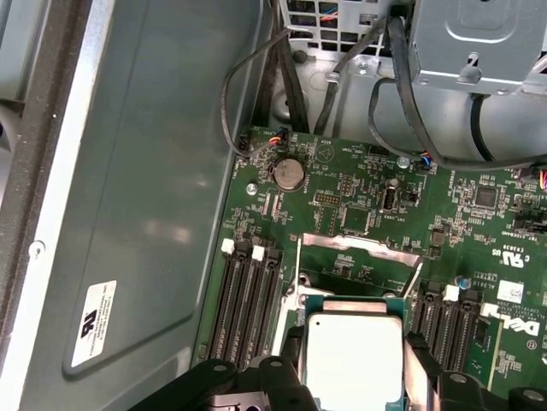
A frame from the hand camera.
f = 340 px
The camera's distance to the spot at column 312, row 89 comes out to 24.4 cm.
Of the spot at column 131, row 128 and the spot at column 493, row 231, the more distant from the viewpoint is the spot at column 493, row 231.
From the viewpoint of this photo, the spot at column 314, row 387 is 14.5 cm away.
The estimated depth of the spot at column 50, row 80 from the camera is 8.8 cm.
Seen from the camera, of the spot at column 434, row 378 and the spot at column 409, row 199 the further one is the spot at column 409, row 199.
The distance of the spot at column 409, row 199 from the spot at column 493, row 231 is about 5.2 cm.
